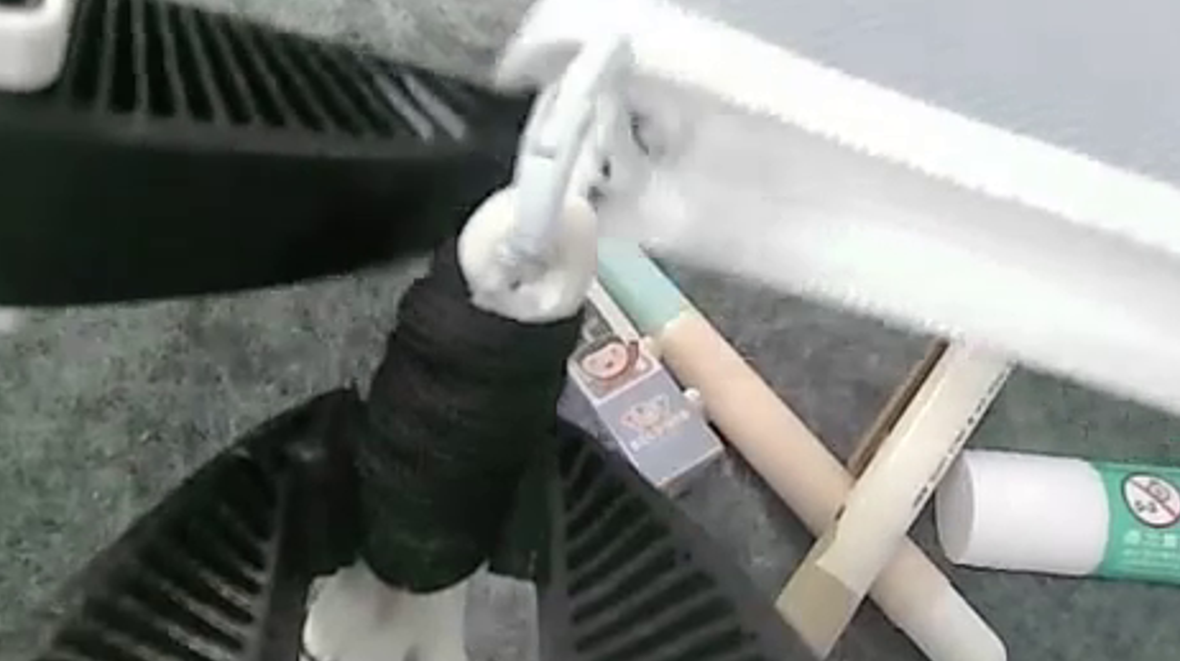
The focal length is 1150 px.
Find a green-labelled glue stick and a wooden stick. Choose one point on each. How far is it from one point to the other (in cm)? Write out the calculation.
Green-labelled glue stick: at (1114, 524), depth ≈ 18.9 cm
Wooden stick: at (907, 481), depth ≈ 19.1 cm
Offset in the image plane ≈ 3.4 cm
Depth offset = 19.1 − 18.9 = 0.2 cm
Straight-line distance = √(offset in the image plane² + depth offset²) = √(3.4² + 0.2²) = 3.4 cm
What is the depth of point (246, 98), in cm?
10.0
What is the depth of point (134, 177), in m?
0.093
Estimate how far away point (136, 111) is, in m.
0.094
